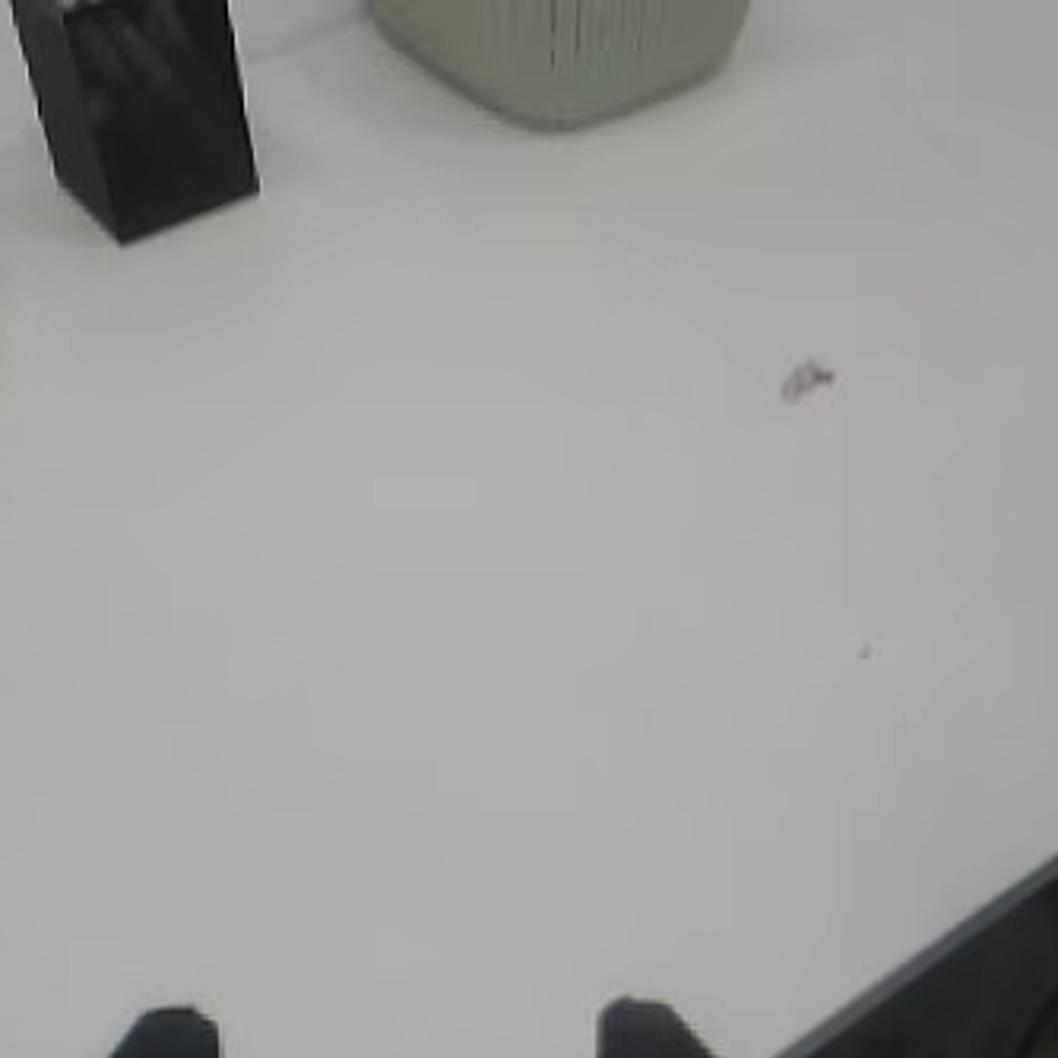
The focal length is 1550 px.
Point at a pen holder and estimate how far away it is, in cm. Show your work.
Pixel: (137, 77)
Edge pixels: (46, 128), (239, 76)
Size in pixels = √((239 - 46)² + (128 - 76)²) = 200 px
True size ≈ 9.0 cm
Distance = focal length × true size / size in pixels = 1550 × 9.0 / 200 = 69.8 cm
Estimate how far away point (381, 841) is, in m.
0.468
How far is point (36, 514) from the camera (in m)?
0.578
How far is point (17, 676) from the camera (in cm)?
52.5
